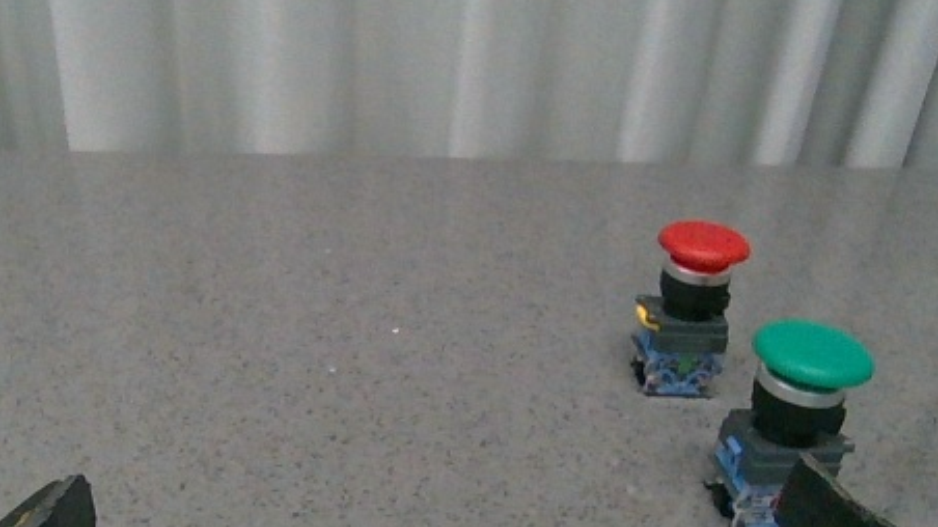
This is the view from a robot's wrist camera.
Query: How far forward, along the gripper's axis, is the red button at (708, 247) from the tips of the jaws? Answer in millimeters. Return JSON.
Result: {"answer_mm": 242}
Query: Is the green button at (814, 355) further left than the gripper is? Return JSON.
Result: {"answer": false}
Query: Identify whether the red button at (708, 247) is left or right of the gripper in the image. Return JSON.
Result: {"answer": "right"}
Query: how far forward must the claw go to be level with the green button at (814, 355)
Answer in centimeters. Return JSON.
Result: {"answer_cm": 16.0}
